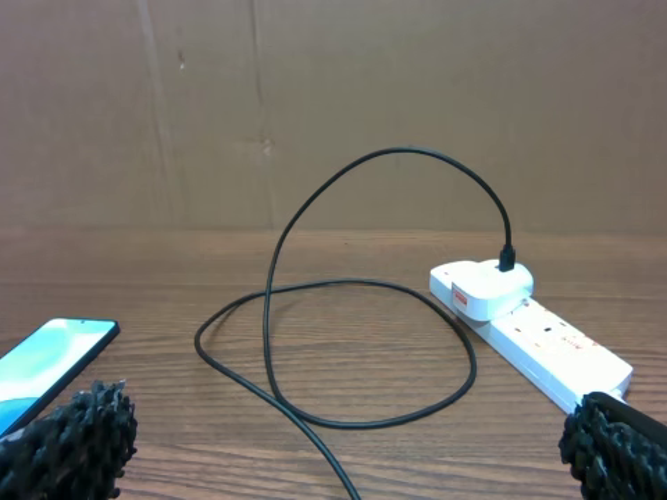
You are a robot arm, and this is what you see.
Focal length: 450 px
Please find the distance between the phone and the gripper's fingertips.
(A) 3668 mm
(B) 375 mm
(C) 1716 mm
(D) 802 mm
B
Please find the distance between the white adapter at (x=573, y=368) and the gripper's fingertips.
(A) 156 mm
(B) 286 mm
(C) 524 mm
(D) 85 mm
B
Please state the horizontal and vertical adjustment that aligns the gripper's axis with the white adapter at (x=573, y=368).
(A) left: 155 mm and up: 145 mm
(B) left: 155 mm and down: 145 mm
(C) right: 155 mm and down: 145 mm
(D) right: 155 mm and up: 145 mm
C
